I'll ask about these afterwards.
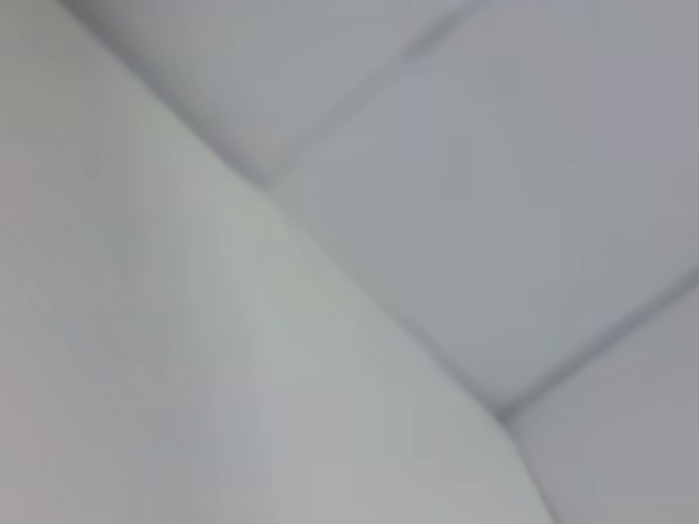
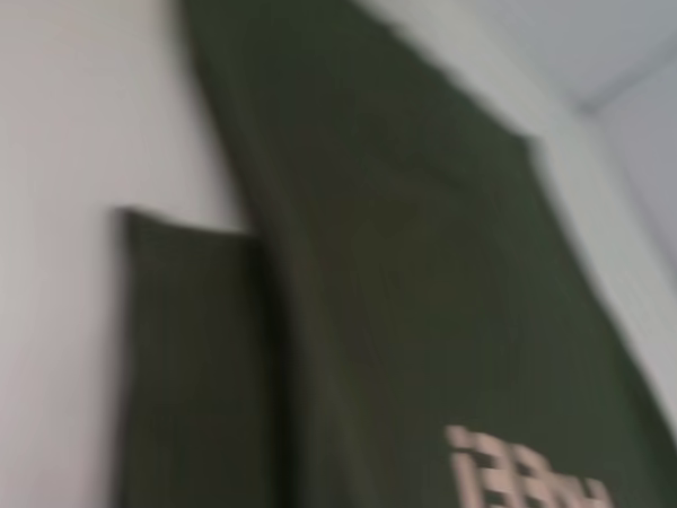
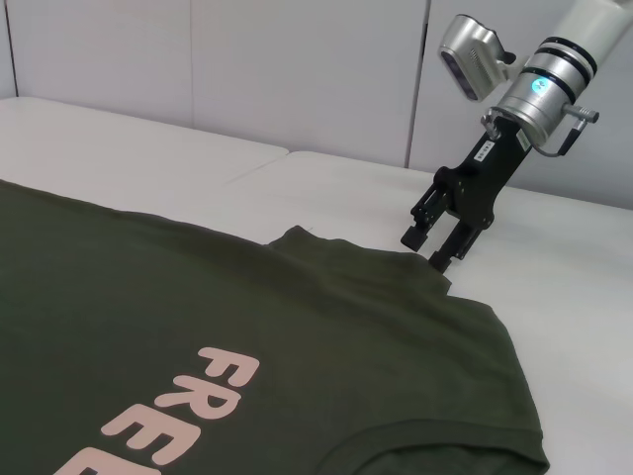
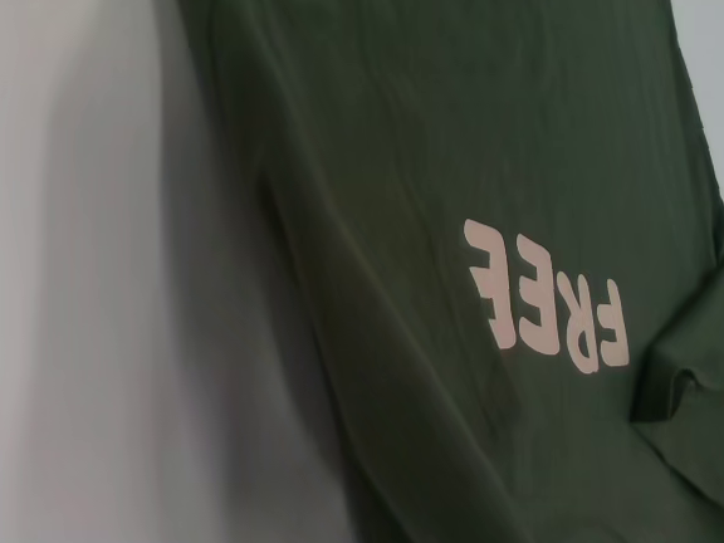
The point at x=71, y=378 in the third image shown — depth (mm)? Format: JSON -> {"answer_mm": 396}
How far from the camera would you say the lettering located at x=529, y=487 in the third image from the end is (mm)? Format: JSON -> {"answer_mm": 386}
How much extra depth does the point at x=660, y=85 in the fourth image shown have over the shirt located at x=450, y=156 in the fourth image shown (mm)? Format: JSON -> {"answer_mm": 233}
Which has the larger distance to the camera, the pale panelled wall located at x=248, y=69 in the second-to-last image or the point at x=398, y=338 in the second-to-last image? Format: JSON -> {"answer": "pale panelled wall located at x=248, y=69 in the second-to-last image"}
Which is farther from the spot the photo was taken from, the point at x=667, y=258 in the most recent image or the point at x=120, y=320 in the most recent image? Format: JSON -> {"answer": "point at x=667, y=258 in the most recent image"}
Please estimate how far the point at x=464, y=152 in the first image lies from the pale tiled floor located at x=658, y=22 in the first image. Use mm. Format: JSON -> {"answer_mm": 169}
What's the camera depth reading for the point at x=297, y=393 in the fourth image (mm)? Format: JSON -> {"answer_mm": 226}
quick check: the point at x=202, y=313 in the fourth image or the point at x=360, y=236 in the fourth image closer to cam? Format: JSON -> {"answer": "point at x=202, y=313 in the fourth image"}
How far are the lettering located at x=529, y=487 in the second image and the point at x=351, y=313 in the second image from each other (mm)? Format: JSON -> {"answer_mm": 147}
